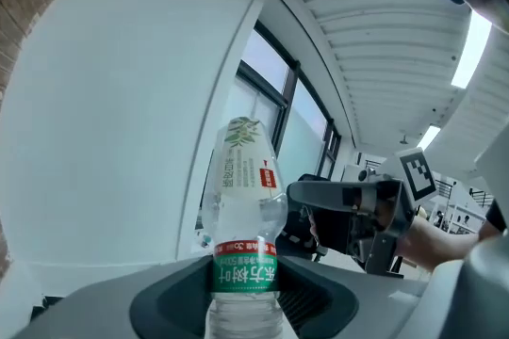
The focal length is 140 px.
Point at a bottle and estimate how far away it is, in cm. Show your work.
Position in the image: (244, 208)
Edges: (209, 234), (278, 234)
Apparent size = 278 - 209 = 69 px
Physical size ~ 4.5 cm
Depth = focal length * physical size / apparent size = 140 * 4.5 / 69 = 9.1 cm
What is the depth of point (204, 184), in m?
0.81
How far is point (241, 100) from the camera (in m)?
1.15
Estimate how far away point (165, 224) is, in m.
0.74
